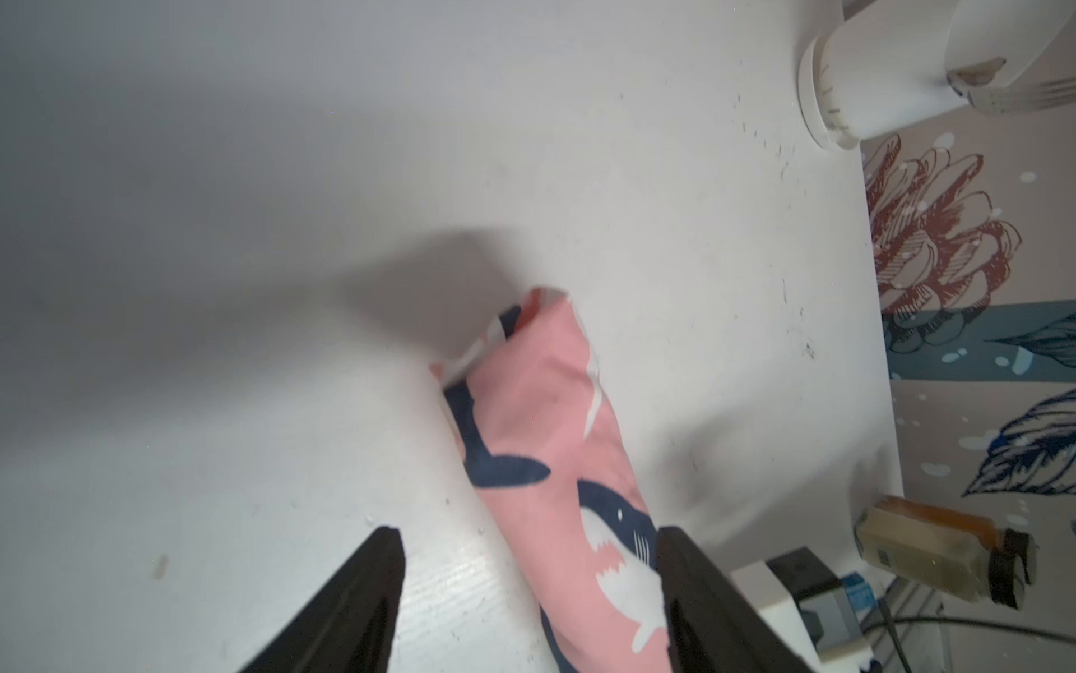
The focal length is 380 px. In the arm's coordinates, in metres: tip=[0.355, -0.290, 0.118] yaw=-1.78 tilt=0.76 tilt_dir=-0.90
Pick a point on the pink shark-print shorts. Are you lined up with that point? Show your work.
Pink shark-print shorts: at (528, 412)
Spot straight below the gripper: (423, 459)
Offset right in the image ≈ 0.023 m
Offset up in the image ≈ 0.025 m
Image right, in the arm's axes = (cos(yaw), sin(yaw)) = (cos(-1.78), sin(-1.78)) = (-0.208, -0.978)
Image up, in the arm's axes = (-sin(yaw), cos(yaw)) = (0.978, -0.208)
Move = offset right × image right + offset up × image up = 0.023 × (-0.208, -0.978) + 0.025 × (0.978, -0.208) = (0.020, -0.028) m
Goal = tip + move = (0.355, -0.290) + (0.020, -0.028) = (0.375, -0.318) m
Length of the move = √(0.020² + (-0.028)²) = 0.034 m
Lined up (within 0.02 m)? 0.034 ≥ 0.02, so no
